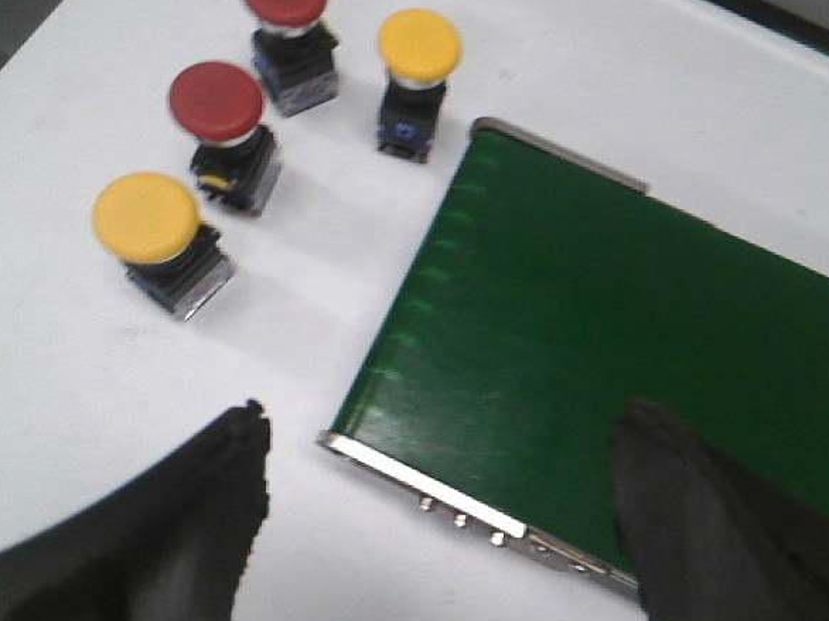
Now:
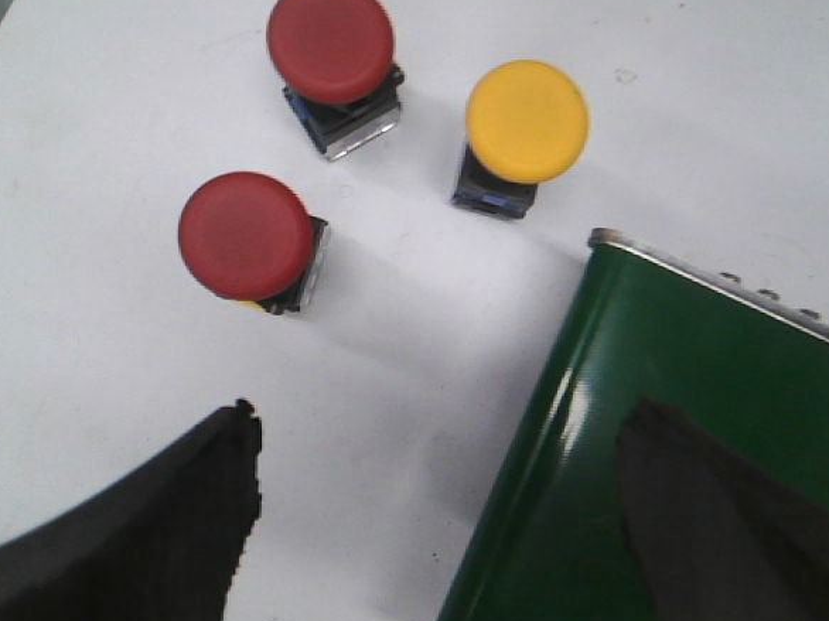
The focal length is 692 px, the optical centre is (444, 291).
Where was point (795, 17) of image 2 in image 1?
[628, 41]
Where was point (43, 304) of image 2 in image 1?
[49, 206]
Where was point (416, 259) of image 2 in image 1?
[349, 188]
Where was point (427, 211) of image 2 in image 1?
[359, 155]
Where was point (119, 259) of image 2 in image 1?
[114, 177]
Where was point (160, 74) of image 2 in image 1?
[161, 56]
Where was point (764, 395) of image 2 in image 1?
[595, 223]
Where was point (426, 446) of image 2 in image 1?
[352, 325]
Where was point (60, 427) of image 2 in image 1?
[49, 298]
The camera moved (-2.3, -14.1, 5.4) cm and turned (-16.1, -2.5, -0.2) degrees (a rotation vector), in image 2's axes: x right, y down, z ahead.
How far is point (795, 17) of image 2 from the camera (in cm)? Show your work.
Same point in image 1: (628, 41)
Lens distortion: small
Without the rotation = (628, 41) rotated by (16.1, 2.5, 0.2) degrees = (695, -216)
Parallax in y = -216 - 17 = -233 px
Pixels from centre = -216 - 291 = -507 px
Depth = (focal length * move down - pixels from centre * move ahead) / parallax = (692 * (-14.1) - (-507) * 5.4) / (-233) = (-9757.2 - (-2737.8)) / (-233) = -7019.4 / (-233) = 30.1 cm
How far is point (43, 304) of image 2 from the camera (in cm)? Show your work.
Same point in image 1: (49, 206)
Lens distortion: small
Without the rotation = (49, 206) rotated by (16.1, 2.5, 0.2) degrees = (60, -1)
Parallax in y = -1 - 304 = -305 px
Pixels from centre = -1 - 291 = -292 px
Depth = (focal length * move down - pixels from centre * move ahead) / parallax = (692 * (-14.1) - (-292) * 5.4) / (-305) = (-9757.2 - (-1576.8)) / (-305) = -8180.4 / (-305) = 26.8 cm
